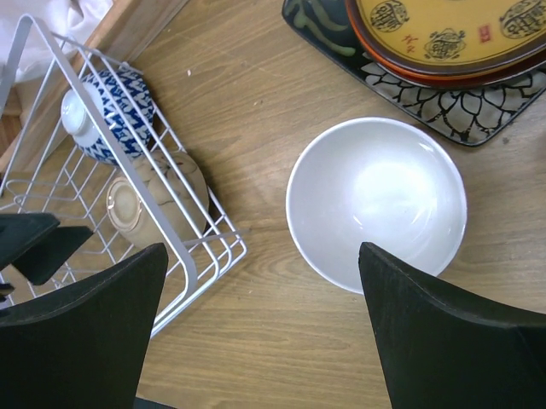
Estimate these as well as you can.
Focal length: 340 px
The spot at 180,110 is at a depth of 38 cm.
Between the spot at 13,54 and the spot at 343,271, the one closer to the camera is the spot at 343,271.
Looking through the camera, the yellow plate at 452,29 is about 20 cm away.
Measured from the camera, the closer of the spot at 367,141 and the spot at 105,295 is the spot at 105,295.
The photo places the black square plate at 444,112 at a depth of 22 cm.
